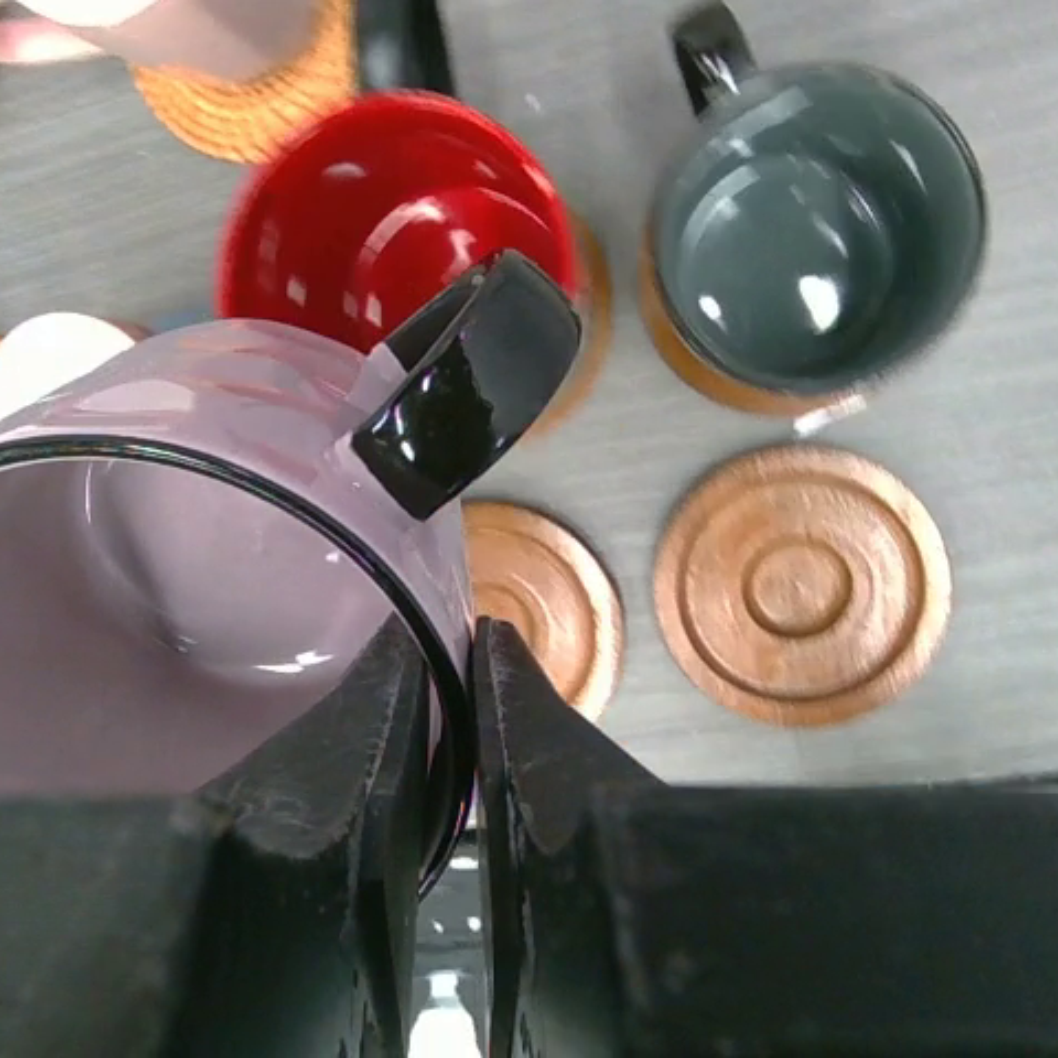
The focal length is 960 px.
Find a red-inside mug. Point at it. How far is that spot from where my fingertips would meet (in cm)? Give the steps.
Where the fingertips would meet: at (446, 640), depth ≈ 14.9 cm
Red-inside mug: at (395, 210), depth ≈ 34.3 cm
Forward = object depth - fingertip depth = 34.3 - 14.9 = 19.4 cm
Right of the fingertips ≈ -2.3 cm
Down from the fingertips ≈ -13.3 cm
Straight-line distance = sqrt(forward^2 + right^2 + down^2) = sqrt(19.4^2 + (-2.3)^2 + (-13.3)^2) = 23.6 cm
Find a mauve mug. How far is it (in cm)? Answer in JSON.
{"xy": [100, 596], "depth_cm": 17.8}
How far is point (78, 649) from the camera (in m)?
0.17
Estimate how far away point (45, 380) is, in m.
0.33
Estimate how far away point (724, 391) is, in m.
0.36
